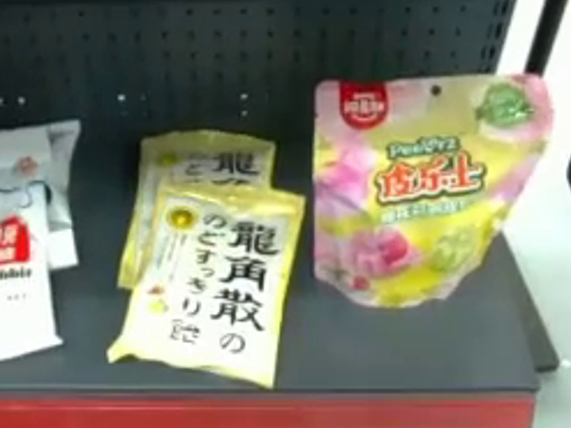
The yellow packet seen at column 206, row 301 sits 25 inches from the camera.
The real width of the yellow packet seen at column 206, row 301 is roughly 5 inches.
